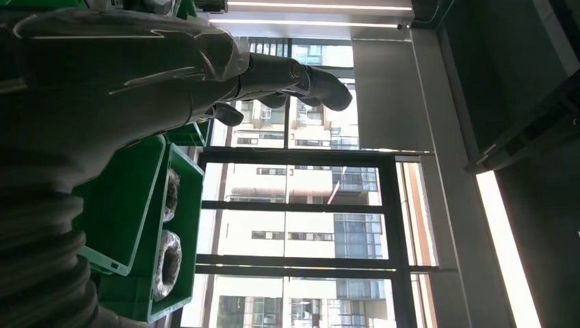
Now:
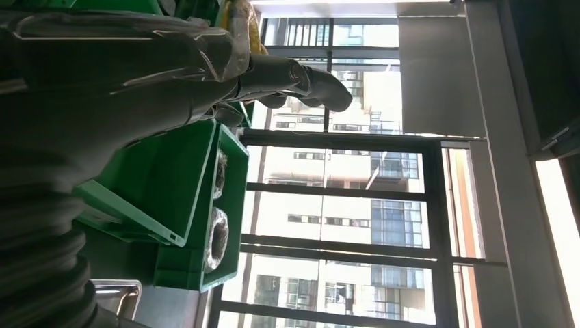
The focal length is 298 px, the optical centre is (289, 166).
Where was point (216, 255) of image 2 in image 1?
[167, 281]
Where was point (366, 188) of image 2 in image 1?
[328, 202]
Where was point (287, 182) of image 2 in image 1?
[250, 198]
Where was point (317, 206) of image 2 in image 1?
[280, 222]
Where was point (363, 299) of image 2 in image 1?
[329, 314]
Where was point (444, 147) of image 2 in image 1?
[398, 161]
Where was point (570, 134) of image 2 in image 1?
[497, 149]
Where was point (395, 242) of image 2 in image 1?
[358, 254]
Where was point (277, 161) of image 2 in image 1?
[239, 178]
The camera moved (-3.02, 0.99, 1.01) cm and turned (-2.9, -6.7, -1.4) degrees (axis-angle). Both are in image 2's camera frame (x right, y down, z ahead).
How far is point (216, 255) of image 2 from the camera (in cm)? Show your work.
Same point in image 1: (167, 281)
Lens distortion: small
Corrected for the turn = (167, 281) rotated by (2.9, 6.7, 1.4) degrees = (205, 257)
Disparity in x = 205 - 216 = -11 px
Pixels from centre = 205 - 289 = -84 px
Depth = (focal length * move right - pixels from centre * move ahead) / disparity = (298 * (-3.02) - (-84) * 1.01) / (-11) = (-899.96 - (-84.84)) / (-11) = -815.12 / (-11) = 74.1 cm
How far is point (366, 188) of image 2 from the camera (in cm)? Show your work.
Same point in image 1: (328, 202)
Lens distortion: small
Corrected for the turn = (328, 202) rotated by (2.9, 6.7, 1.4) degrees = (363, 189)
Disparity in x = 363 - 366 = -3 px, too small to triangulate
Depth by eye ≈ 238.0 cm
